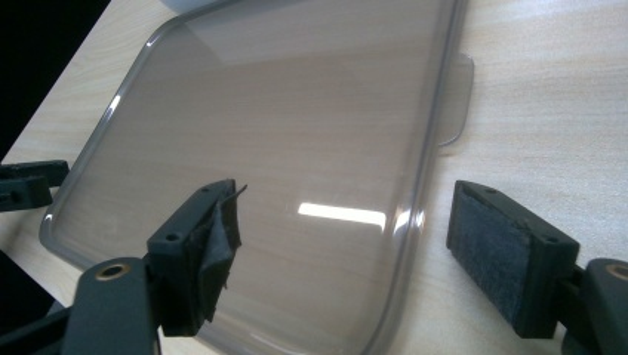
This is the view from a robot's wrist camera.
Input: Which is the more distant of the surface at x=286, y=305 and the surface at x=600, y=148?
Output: The surface at x=286, y=305.
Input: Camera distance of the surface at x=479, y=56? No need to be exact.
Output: 14cm.
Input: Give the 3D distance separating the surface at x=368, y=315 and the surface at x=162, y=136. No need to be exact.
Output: 20cm.
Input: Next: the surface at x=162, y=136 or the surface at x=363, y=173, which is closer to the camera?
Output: The surface at x=363, y=173.
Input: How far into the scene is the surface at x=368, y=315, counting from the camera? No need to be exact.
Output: 12cm.
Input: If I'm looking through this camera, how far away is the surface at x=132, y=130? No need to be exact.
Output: 28cm.
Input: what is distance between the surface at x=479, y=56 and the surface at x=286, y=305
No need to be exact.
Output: 14cm.
